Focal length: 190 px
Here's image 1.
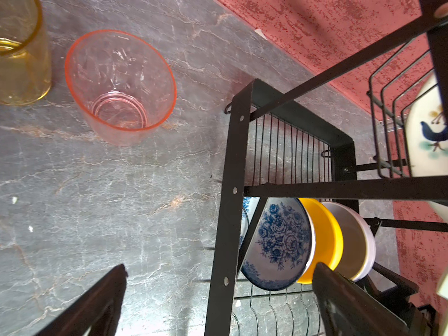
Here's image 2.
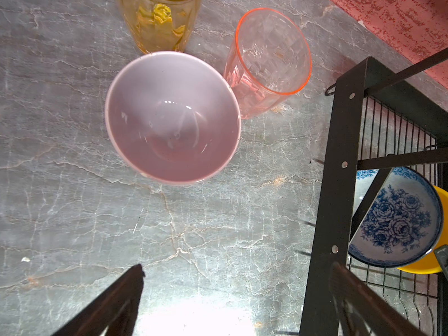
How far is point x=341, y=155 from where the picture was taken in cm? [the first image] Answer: The camera is 41.5 cm from point x=341, y=155.
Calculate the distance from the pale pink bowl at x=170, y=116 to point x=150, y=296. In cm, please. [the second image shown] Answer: Approximately 18.5 cm.
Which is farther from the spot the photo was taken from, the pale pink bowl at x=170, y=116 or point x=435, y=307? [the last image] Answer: I'd go with point x=435, y=307.
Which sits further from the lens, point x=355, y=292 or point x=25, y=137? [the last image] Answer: Point x=25, y=137 is farther.
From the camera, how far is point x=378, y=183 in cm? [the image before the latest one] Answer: Somewhere near 12.0 cm.
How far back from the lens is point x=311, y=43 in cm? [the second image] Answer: 31.6 cm.
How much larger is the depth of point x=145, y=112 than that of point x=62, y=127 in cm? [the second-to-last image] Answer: Roughly 4.5 cm.
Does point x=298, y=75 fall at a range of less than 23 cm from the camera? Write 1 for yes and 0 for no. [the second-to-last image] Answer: 0
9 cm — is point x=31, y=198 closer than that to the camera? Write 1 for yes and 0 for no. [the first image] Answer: 0
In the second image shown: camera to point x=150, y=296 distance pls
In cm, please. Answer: Somewhere near 20.3 cm.
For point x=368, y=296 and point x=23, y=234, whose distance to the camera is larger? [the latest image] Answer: It's point x=23, y=234.
